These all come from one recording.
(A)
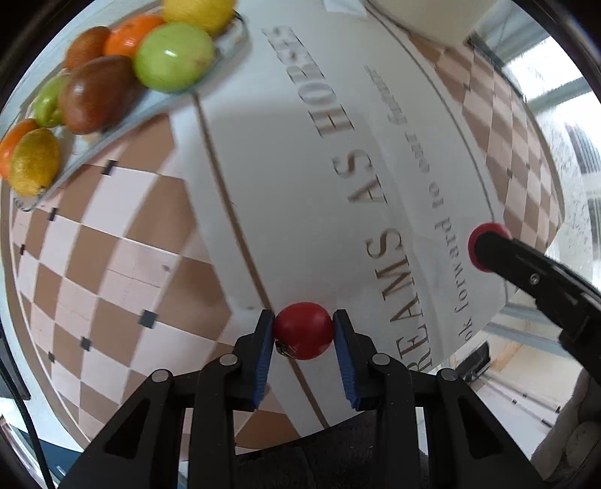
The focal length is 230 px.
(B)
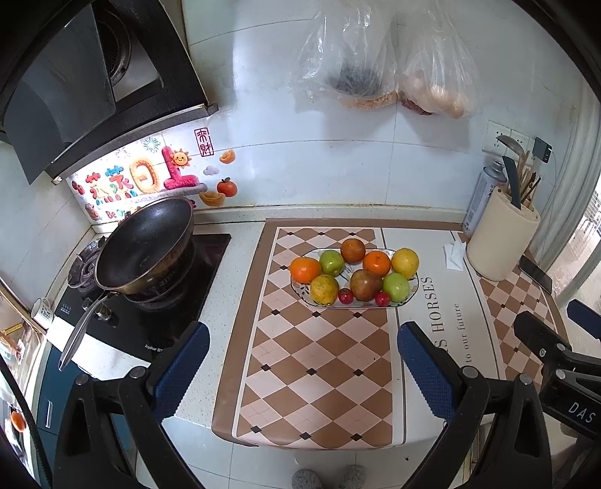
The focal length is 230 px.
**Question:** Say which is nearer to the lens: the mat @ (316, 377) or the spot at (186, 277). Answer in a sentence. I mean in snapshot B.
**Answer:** The mat @ (316, 377) is closer to the camera.

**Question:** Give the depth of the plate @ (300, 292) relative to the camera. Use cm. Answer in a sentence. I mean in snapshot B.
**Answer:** I'd estimate 46.7 cm.

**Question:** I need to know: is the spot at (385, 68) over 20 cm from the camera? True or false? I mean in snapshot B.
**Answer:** True.

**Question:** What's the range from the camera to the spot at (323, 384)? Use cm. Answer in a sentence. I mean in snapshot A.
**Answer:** The spot at (323, 384) sits about 14.3 cm away.

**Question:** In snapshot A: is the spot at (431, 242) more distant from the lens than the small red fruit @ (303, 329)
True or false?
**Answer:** True.

